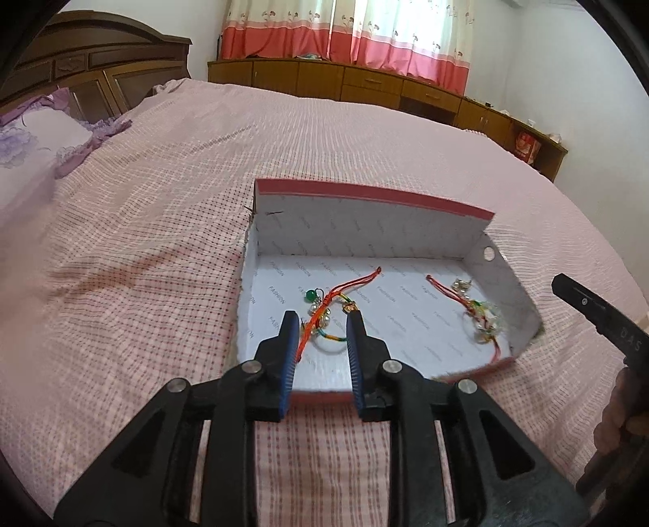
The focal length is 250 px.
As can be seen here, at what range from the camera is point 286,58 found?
1509mm

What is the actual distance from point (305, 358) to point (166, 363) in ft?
0.354

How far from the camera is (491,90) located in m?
1.757

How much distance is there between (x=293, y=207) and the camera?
0.732ft

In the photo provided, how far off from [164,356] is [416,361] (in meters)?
0.202

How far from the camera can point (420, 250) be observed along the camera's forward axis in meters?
0.278

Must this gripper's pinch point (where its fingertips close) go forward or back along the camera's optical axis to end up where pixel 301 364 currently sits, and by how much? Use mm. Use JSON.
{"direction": "forward", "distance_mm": 44}

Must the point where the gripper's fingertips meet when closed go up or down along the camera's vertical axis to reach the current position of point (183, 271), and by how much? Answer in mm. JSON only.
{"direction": "up", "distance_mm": 24}

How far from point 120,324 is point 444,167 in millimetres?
667

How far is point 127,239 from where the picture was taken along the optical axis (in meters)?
0.225

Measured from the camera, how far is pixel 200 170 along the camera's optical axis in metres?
0.373

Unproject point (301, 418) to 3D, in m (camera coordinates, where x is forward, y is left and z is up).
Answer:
(0.141, 0.012, -0.106)

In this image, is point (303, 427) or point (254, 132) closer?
point (303, 427)

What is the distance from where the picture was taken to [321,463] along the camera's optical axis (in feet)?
0.385

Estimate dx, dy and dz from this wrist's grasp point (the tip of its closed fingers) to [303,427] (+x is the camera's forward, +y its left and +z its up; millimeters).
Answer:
(6, 11, -75)

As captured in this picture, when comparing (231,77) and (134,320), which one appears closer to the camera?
(134,320)

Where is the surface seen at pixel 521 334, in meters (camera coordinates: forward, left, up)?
(0.190, -0.211, -0.079)

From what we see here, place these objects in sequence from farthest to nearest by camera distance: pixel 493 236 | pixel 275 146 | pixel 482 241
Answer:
pixel 275 146, pixel 493 236, pixel 482 241

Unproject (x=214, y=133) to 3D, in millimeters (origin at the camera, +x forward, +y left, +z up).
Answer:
(516, 258, 309)

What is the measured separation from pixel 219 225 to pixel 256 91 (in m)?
0.913

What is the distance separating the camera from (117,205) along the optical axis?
268mm

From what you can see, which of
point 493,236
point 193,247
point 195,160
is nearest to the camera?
point 193,247

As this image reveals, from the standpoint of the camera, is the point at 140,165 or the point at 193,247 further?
the point at 140,165

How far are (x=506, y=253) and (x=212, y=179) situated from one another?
0.473 meters

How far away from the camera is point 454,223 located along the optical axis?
25.1 cm

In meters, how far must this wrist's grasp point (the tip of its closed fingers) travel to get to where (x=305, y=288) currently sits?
0.102

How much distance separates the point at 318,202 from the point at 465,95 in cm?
276.0
